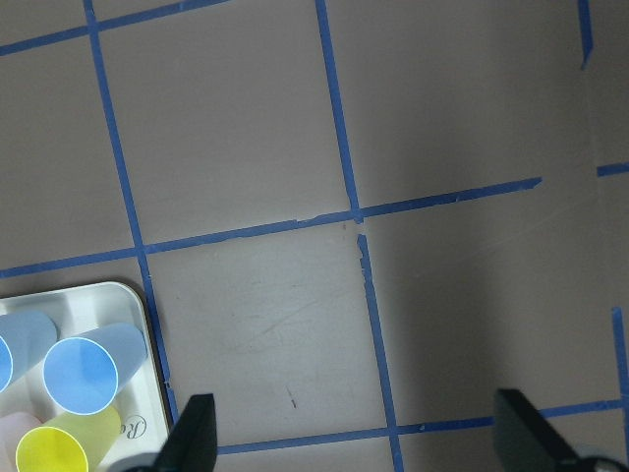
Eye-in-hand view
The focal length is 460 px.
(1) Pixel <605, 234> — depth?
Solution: 44.9 cm
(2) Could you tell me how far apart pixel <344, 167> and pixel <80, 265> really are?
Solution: 31.3 cm
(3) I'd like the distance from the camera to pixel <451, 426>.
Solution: 48.6 cm
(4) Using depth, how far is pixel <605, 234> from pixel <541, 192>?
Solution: 7.6 cm
